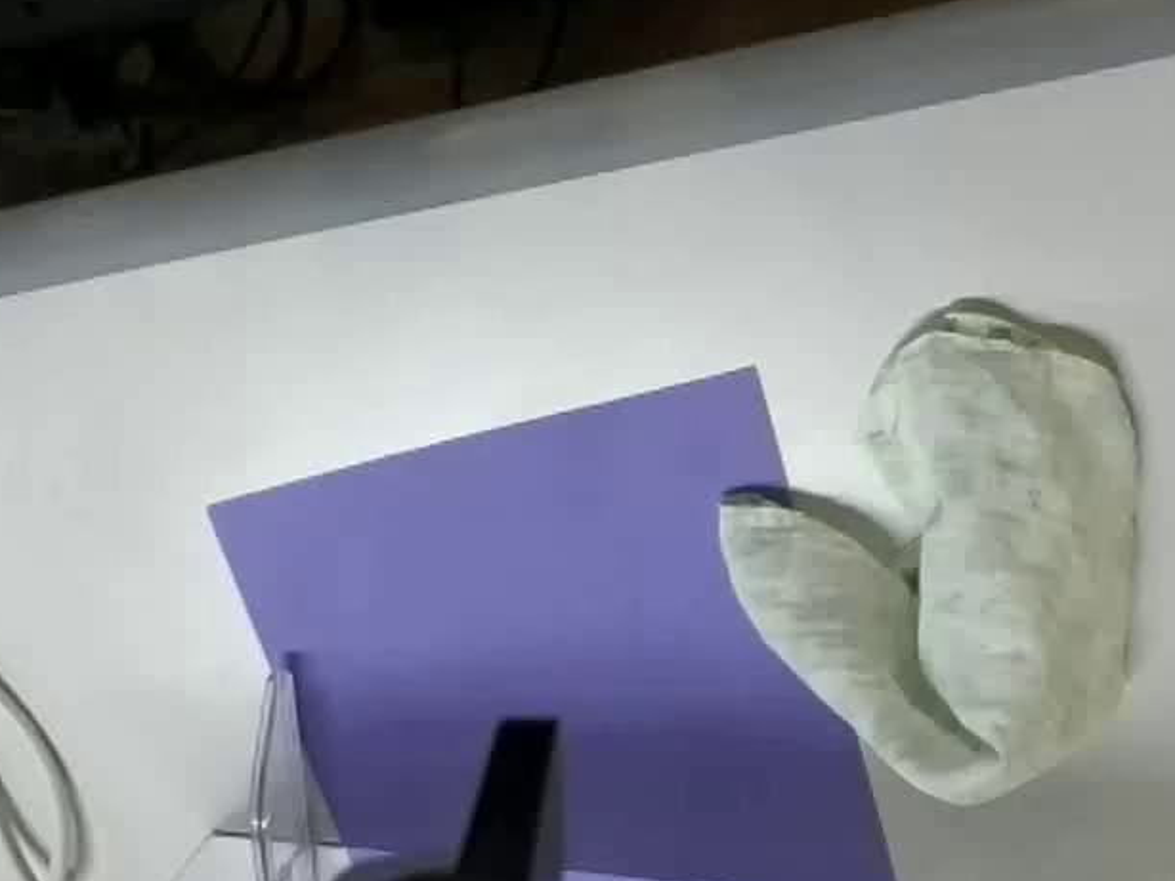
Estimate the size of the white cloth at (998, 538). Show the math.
Physical size ~ 16.5 cm
Edge pixels: (820, 695), (1132, 422)
Apparent size = sqrt((1132 - 820)**2 + (695 - 422)**2) = 415 px
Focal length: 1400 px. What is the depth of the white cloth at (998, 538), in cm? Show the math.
Depth = focal length * physical size / apparent size = 1400 * 16.5 / 415 = 55.7 cm
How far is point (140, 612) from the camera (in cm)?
66.1
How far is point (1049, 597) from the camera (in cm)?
52.3
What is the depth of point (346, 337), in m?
0.60
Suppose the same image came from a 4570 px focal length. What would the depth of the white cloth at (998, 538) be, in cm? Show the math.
Depth = focal length * physical size / apparent size = 4570 * 16.5 / 415 = 181.7 cm
